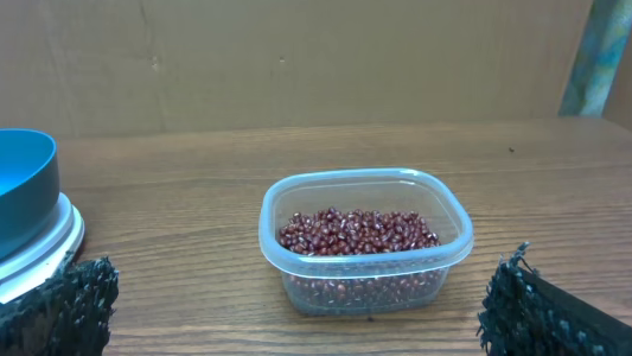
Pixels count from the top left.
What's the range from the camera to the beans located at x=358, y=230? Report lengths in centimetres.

about 31.9 cm

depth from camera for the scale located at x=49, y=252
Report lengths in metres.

about 0.335 m

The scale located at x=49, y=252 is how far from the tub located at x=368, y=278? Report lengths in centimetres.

about 27.9 cm

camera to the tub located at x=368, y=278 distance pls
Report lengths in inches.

about 10.0 in

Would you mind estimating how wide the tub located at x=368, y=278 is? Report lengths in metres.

about 0.151 m

